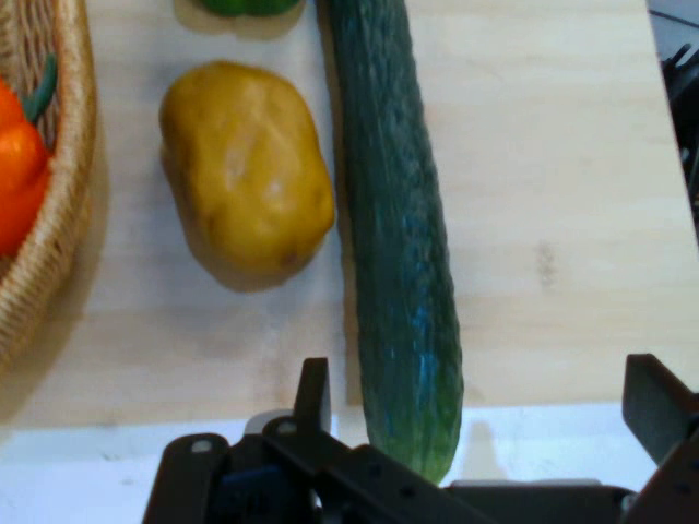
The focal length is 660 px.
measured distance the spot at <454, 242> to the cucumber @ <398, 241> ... 61 mm
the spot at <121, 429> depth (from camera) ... 266 mm
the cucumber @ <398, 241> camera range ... 242 mm
